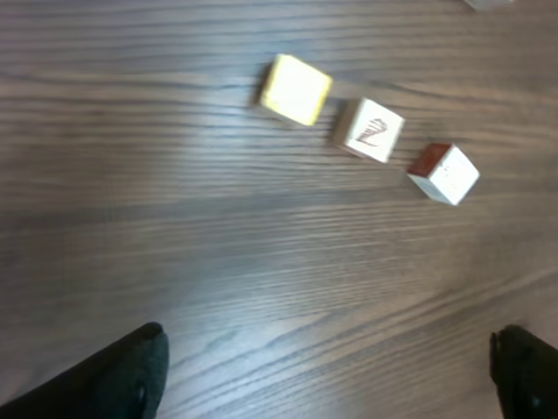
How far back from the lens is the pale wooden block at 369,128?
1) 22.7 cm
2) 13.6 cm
1
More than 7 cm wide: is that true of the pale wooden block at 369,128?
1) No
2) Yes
1
